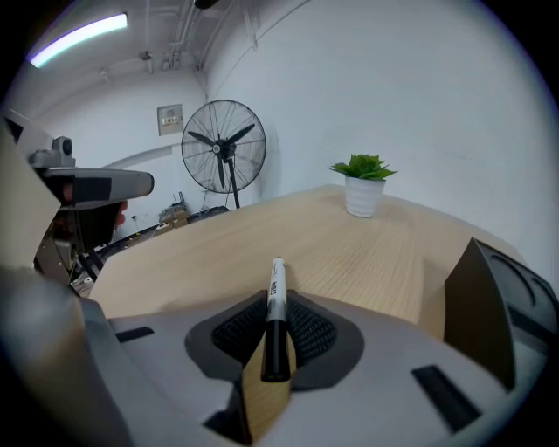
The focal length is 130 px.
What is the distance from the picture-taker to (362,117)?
44.1cm

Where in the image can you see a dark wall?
(487, 306)

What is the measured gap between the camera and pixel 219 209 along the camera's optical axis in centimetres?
240.3

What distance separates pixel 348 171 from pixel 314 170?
49.7 centimetres

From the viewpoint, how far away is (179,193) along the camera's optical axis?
78.83 inches

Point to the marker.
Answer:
(276, 282)

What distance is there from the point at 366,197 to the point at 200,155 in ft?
3.943

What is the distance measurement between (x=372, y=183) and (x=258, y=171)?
86.7 centimetres

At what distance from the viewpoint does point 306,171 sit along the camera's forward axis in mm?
805

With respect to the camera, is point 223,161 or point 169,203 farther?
point 169,203

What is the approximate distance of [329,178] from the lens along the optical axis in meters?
0.699

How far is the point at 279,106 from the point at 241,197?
1.145 meters

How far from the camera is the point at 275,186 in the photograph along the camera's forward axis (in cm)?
108.5

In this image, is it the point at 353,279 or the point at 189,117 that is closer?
the point at 353,279

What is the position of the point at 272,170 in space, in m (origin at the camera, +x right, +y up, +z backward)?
(-0.046, 0.454, -1.040)

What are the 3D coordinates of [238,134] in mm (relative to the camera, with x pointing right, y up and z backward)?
(-300, 675, -846)

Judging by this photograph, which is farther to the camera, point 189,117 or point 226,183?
point 189,117

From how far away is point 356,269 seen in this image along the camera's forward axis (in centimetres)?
17.2

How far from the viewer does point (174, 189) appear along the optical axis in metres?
1.965
